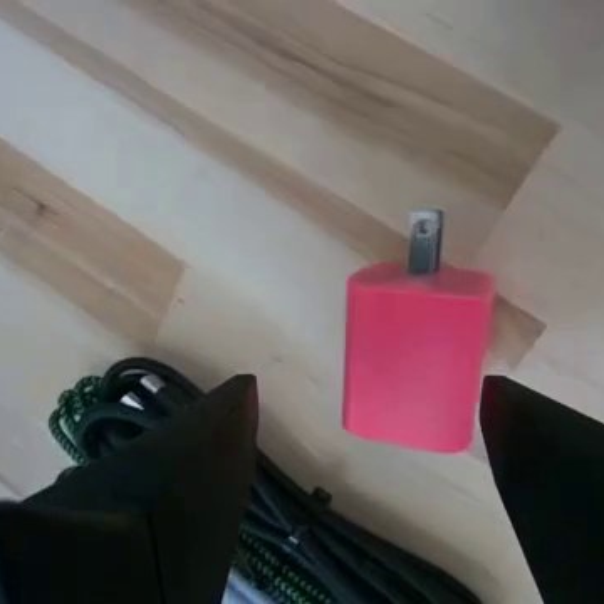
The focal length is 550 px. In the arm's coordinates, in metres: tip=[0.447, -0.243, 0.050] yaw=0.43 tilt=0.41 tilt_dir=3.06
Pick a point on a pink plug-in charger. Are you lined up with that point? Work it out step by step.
Pink plug-in charger: at (416, 324)
Where the gripper would land: (397, 375)
Error right in the image ~ 0.005 m
Error up in the image ~ 0.013 m
Image right, in the arm's axes = (cos(yaw), sin(yaw)) = (cos(0.43), sin(0.43)) = (0.909, 0.417)
Image up, in the arm's axes = (-sin(yaw), cos(yaw)) = (-0.417, 0.909)
Move = error right * image right + error up * image up = 0.005 * (0.909, 0.417) + 0.013 * (-0.417, 0.909) = (-0.001, 0.014) m
Goal = tip + move = (0.447, -0.243) + (-0.001, 0.014) = (0.446, -0.229) m
Length of the move = sqrt((-0.001)**2 + 0.014**2) = 0.014 m
Lined up (within 0.02 m)? 0.014 < 0.02, so yes
